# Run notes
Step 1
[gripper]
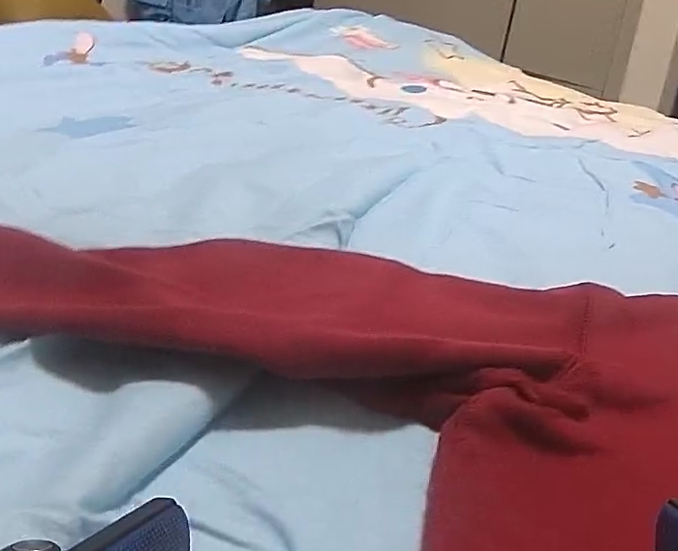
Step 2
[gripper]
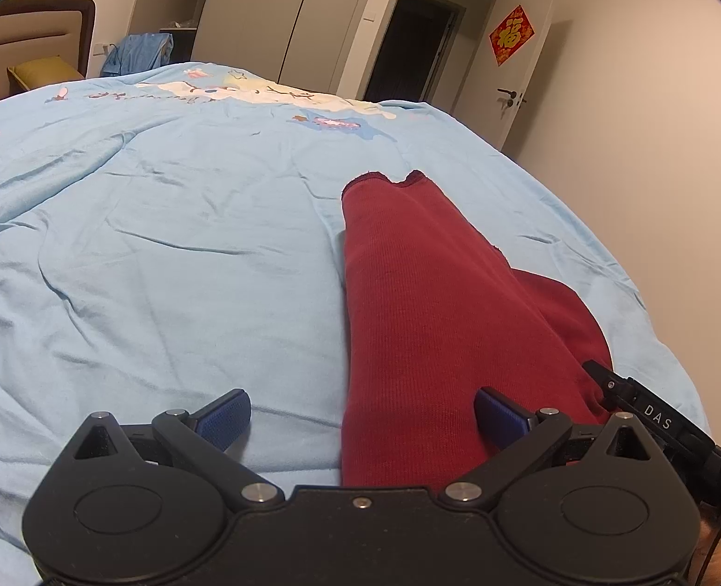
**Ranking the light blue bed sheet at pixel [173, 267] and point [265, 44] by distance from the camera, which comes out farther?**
Point [265, 44] is more distant.

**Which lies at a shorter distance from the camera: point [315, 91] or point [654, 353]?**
Point [654, 353], by the look of it.

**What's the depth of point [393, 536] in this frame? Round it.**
About 5 cm from the camera.

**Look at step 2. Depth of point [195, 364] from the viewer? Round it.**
About 16 cm from the camera.

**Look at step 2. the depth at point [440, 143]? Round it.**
I'd say 85 cm.

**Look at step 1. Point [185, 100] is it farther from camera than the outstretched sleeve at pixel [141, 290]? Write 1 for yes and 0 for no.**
1

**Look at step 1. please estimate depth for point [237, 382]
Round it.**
Maybe 28 cm.

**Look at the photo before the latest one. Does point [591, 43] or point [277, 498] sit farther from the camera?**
That's point [591, 43].

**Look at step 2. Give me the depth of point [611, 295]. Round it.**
Roughly 40 cm.

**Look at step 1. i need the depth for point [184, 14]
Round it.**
255 cm.

